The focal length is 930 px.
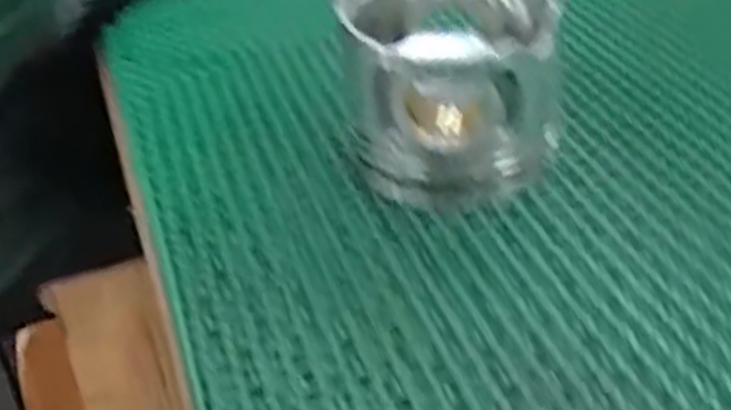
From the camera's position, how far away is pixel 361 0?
49.6cm

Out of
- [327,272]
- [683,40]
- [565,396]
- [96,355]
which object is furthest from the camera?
[96,355]

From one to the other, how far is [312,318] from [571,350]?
114 millimetres

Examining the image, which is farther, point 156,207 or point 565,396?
point 156,207

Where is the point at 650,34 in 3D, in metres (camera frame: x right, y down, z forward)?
(0.231, -0.139, 0.743)

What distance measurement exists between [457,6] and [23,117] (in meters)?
0.406

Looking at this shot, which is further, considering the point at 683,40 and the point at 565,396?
the point at 683,40

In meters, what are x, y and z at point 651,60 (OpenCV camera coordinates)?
(0.232, -0.117, 0.741)

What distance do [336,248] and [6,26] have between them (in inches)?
14.02

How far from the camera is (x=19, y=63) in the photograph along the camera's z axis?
2.287 feet

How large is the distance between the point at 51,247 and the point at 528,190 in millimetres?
536

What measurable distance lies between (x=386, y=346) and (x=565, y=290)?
83mm

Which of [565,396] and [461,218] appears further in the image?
[461,218]

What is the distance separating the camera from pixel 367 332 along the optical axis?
0.405 metres

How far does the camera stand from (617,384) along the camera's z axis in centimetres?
36.3

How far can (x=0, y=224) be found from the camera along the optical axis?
808 millimetres

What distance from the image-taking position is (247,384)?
0.388 metres

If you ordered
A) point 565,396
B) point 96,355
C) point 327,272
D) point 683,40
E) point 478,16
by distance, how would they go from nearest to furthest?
point 565,396
point 327,272
point 478,16
point 683,40
point 96,355

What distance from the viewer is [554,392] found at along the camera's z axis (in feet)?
1.200

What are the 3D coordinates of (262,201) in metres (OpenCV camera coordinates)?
(-0.055, -0.002, 0.504)

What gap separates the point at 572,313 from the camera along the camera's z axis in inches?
15.61

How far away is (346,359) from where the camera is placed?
1.290 feet

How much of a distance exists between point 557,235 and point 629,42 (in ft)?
1.157
